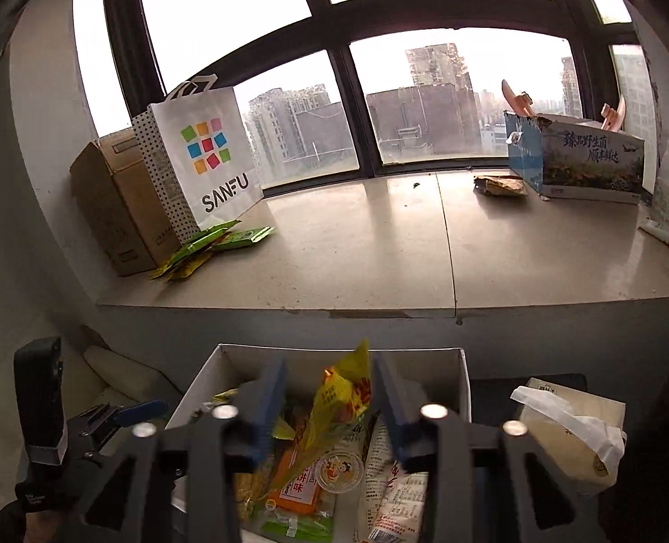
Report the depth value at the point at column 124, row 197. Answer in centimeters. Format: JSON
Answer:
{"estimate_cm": 51.7}
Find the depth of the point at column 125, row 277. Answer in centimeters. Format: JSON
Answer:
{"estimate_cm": 67.6}
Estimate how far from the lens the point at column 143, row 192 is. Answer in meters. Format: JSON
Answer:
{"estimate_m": 0.567}
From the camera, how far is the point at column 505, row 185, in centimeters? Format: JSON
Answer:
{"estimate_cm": 43.0}
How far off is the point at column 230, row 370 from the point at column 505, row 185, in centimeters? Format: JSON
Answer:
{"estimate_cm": 55.3}
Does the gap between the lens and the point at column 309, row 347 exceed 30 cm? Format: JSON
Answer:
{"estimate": true}
